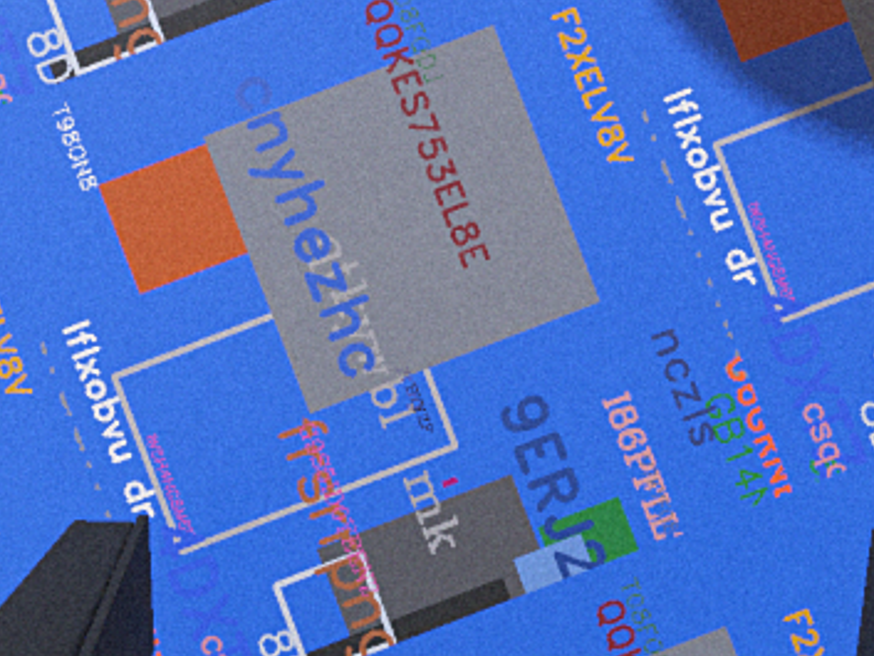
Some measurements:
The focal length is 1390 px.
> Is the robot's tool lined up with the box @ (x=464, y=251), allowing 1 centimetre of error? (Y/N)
N
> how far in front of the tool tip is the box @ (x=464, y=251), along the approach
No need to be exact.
0.03 metres
